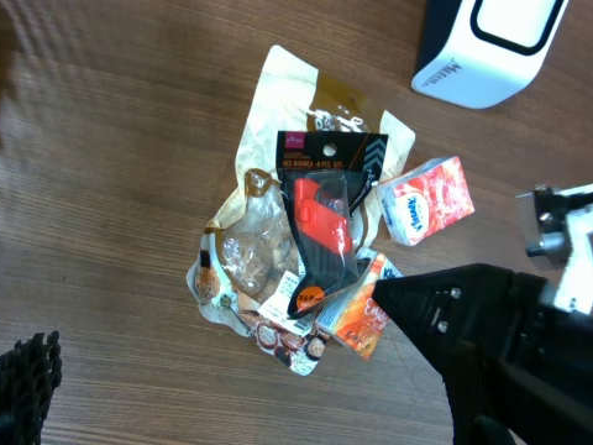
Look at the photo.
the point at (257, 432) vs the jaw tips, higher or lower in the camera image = lower
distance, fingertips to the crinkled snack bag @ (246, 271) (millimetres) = 193
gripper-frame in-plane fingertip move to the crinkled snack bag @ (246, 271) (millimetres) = 1 left and 85 down
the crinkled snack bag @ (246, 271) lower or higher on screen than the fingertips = higher
